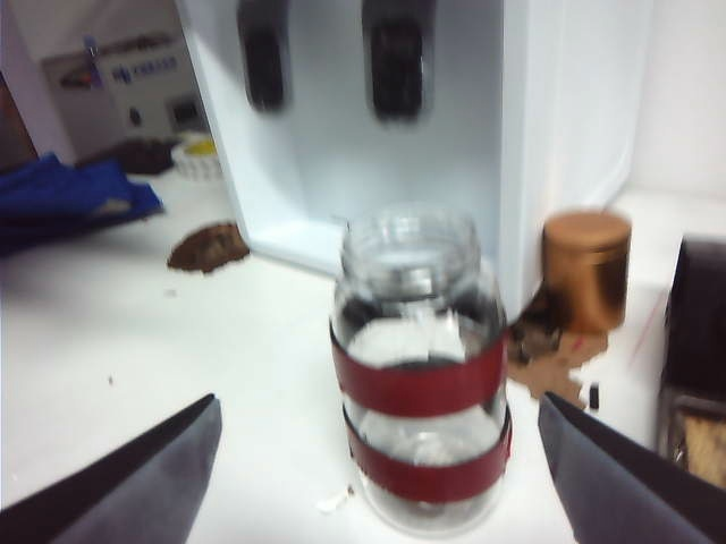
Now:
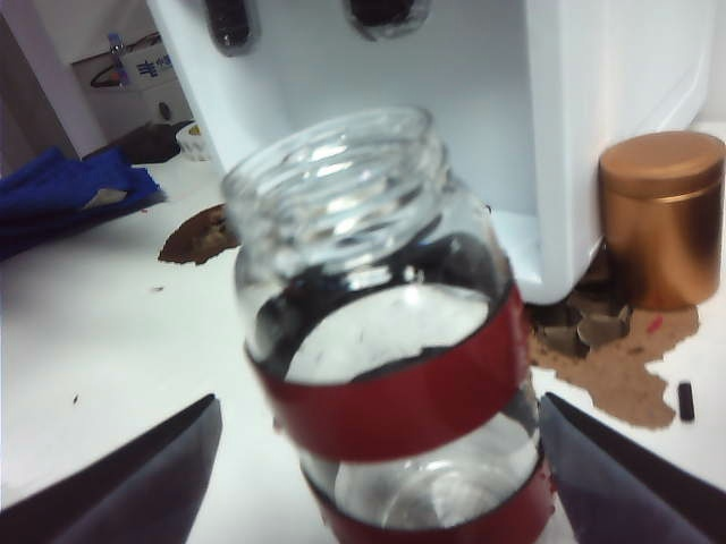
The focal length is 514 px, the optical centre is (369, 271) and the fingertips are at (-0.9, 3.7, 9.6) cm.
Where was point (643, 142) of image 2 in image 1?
[576, 216]
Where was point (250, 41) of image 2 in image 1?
[283, 108]
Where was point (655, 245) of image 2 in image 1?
[580, 288]
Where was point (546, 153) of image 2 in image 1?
[507, 218]
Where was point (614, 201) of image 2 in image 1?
[553, 255]
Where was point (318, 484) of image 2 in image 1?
[353, 425]
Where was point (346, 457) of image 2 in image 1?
[383, 412]
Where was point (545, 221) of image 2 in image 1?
[503, 265]
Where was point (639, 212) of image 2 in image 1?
[570, 265]
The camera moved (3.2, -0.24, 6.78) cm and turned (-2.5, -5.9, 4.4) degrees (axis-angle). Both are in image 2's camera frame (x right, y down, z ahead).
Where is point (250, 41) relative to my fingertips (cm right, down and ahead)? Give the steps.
Match in image 1: (283, 108)
Lens distortion: small
With the camera's turn undone = (283, 108) rotated by (2.5, 5.9, -4.4) degrees = (323, 90)
Disparity in x = 323 − 250 = 73 px
Pixels from centre = 323 − 369 = -46 px
Depth = (focal length × move right − pixels from centre × move ahead) / disparity = (514 × 3.2 − (-46) × 6.78) / 73 = (1644.8 − (-311.88)) / 73 = 1956.68 / 73 = 26.8 cm
Right of the camera = (x − centre x) × depth / focal length = (250 − 369) × 26.8 / 514 = -6.2 cm
Down from the camera = (y − centre y) × depth / focal length = (41 − 271) × 26.8 / 514 = -12.0 cm
Offset = (right, down, depth) − fingertips = (-6.2, -12.0, 26.8) − (-0.9, 3.7, 9.6) = (-5.3, -15.7, 17.2) cm
If I closed now, would that point be between the fingertips? no
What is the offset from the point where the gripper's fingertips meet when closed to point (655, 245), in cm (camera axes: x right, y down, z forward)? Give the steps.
Match in image 1: (580, 288)
Lens distortion: small, but the shift is too small to rely on once the turn is undone
Depth by eye ≈ 21.8 cm
Right of the camera = (x − centre x) × depth / focal length = (655 − 369) × 21.8 / 514 = 12.1 cm
Down from the camera = (y − centre y) × depth / focal length = (245 − 271) × 21.8 / 514 = -1.1 cm
Offset = (right, down, depth) − fingertips = (12.1, -1.1, 21.8) − (-0.9, 3.7, 9.6) = (13.0, -4.8, 12.2) cm
If I closed now, would that point be between the fingertips? no
